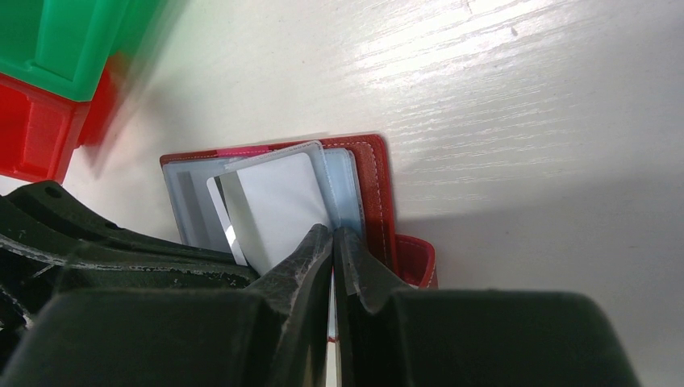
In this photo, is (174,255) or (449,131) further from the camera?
(174,255)

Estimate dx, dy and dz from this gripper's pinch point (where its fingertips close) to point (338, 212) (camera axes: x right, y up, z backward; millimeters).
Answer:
(2, 9, -1)

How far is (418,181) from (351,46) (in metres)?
0.06

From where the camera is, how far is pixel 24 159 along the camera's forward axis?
256 mm

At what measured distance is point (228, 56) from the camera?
16.8 centimetres

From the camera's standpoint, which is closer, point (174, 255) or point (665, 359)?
point (665, 359)

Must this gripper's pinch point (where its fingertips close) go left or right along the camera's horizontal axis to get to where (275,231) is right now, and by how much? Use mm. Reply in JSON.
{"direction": "left", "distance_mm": 28}

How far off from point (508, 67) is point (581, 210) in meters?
0.05

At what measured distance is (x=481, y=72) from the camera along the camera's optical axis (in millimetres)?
108

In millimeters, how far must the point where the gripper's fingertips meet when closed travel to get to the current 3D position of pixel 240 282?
59

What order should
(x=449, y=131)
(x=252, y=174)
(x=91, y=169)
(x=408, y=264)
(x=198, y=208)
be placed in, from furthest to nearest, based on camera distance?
1. (x=91, y=169)
2. (x=198, y=208)
3. (x=252, y=174)
4. (x=408, y=264)
5. (x=449, y=131)

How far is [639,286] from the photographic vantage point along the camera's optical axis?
102mm

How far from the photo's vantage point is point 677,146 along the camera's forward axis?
0.09 metres

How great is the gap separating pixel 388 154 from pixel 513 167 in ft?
0.15

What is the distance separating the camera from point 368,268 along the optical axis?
0.09m

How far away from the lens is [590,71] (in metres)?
0.09

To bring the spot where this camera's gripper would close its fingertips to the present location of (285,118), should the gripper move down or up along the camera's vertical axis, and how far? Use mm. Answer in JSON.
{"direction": "up", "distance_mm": 52}

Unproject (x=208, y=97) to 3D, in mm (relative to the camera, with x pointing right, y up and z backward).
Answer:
(-70, 50, -185)

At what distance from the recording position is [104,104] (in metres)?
0.25

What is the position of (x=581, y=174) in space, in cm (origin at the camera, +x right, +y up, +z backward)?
(7.1, 0.5, -10.1)

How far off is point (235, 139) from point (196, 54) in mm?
49

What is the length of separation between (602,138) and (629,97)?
0.01 meters

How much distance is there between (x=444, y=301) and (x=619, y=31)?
9.7 cm

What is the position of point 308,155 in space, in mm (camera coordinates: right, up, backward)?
(-13, 16, -149)

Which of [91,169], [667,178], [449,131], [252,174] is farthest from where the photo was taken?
[91,169]

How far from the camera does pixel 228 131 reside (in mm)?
184
